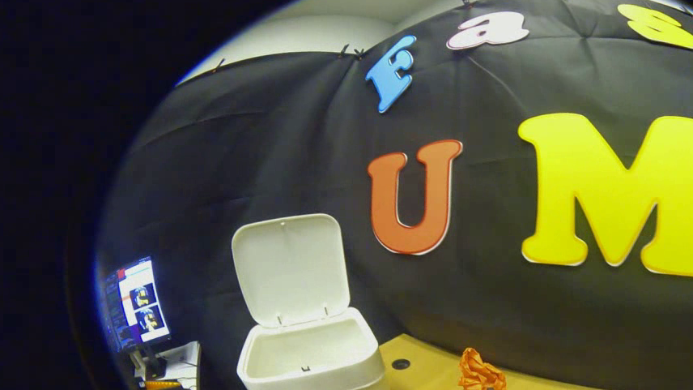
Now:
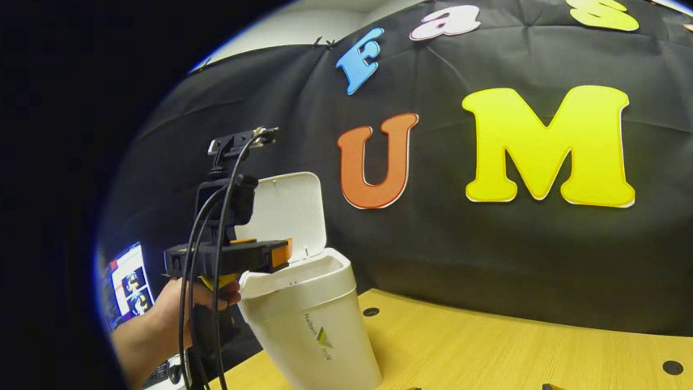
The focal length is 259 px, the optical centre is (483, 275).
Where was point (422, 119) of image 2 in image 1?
[466, 148]
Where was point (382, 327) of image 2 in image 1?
[412, 385]
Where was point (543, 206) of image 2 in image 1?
[617, 273]
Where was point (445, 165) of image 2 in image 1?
[495, 208]
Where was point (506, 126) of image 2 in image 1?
[576, 165]
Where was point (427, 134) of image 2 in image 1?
[472, 167]
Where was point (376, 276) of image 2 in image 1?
[407, 321]
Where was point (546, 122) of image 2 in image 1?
[626, 163]
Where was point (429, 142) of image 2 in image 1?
[475, 178]
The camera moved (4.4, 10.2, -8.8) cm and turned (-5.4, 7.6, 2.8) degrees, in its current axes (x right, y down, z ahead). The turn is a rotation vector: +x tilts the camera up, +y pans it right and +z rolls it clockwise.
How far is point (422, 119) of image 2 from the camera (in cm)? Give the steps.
In image 1: (466, 148)
Lens distortion: too large to triangulate
Depth: about 52.0 cm
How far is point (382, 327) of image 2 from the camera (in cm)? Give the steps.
In image 1: (412, 385)
Lens distortion: too large to triangulate
Depth: about 63.0 cm
